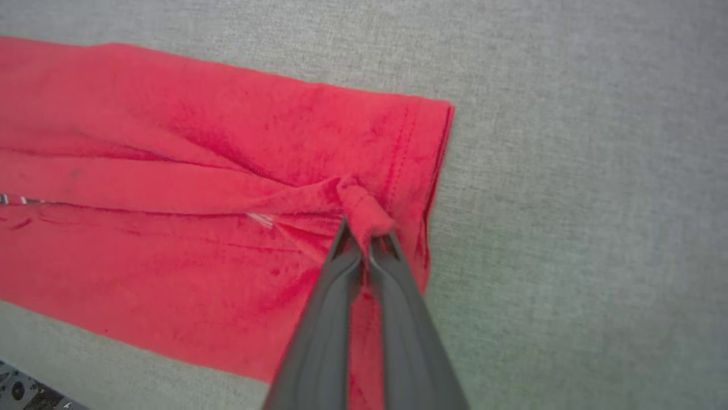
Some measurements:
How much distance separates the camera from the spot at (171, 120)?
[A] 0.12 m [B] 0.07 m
[A] 0.12 m
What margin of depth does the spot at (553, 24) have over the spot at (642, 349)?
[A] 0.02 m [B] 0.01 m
[A] 0.02 m
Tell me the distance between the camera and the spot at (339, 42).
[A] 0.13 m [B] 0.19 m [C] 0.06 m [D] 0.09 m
[A] 0.13 m
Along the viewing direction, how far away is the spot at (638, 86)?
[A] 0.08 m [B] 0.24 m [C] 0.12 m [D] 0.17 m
[C] 0.12 m
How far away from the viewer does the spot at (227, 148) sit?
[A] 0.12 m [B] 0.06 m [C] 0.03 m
[A] 0.12 m
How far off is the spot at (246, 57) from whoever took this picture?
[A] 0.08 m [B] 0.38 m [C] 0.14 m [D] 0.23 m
[C] 0.14 m
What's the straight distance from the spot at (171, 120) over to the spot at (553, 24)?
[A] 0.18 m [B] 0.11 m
[A] 0.18 m
